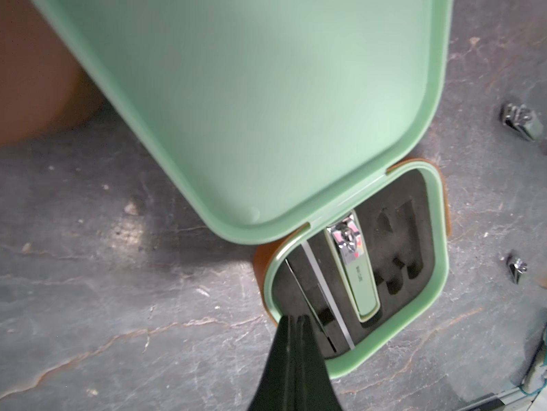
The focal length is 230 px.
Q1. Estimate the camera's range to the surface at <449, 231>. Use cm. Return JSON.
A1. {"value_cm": 15}

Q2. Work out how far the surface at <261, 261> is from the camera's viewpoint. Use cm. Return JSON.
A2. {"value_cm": 11}

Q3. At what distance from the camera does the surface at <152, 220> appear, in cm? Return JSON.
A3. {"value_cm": 10}

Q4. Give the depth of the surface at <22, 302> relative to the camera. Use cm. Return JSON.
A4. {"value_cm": 9}

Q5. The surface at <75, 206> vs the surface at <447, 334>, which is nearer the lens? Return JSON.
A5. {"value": "surface at <75, 206>"}

